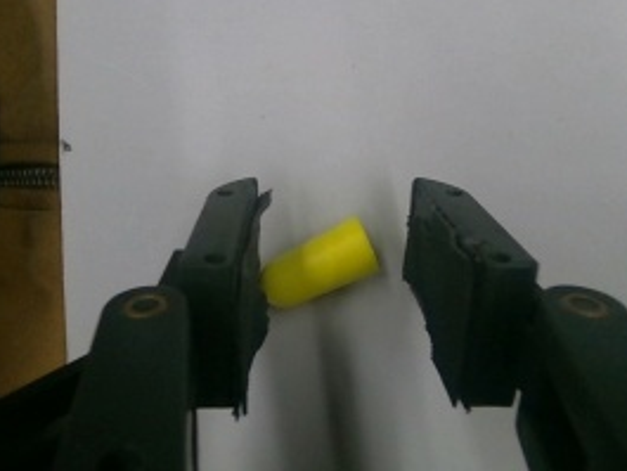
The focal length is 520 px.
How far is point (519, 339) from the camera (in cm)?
6.6
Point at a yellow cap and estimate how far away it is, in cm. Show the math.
Position in the image: (320, 261)
Edges: (305, 242), (330, 293)
Size in pixels = sqrt((330 - 305)^2 + (293 - 242)^2) = 57 px
True size: about 1.2 cm
Depth = focal length * true size / size in pixels = 520 * 1.2 / 57 = 10.9 cm
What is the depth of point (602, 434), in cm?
4.6
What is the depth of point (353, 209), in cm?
11.4
